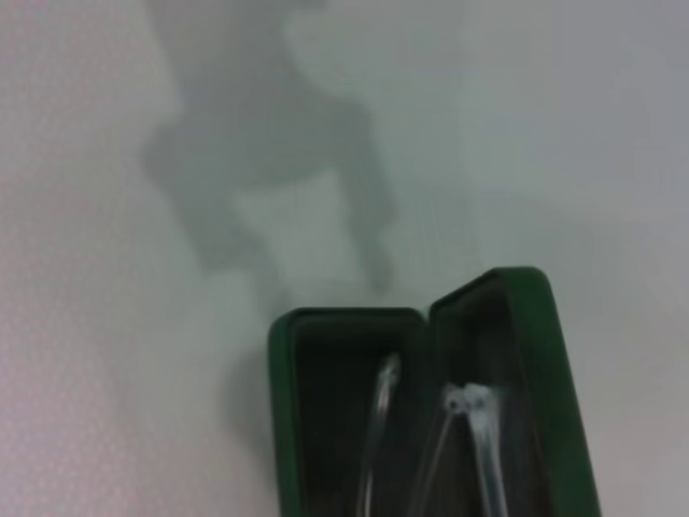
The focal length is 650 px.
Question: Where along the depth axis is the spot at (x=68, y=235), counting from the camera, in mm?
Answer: 240 mm

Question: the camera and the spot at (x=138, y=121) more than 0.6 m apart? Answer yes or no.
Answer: no

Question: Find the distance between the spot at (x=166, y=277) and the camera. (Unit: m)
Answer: 0.252 m

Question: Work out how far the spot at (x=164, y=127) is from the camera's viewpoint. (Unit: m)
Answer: 0.267 m

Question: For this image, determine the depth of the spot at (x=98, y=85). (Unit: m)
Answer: 0.261 m

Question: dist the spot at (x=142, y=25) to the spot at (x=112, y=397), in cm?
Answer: 15.4 cm

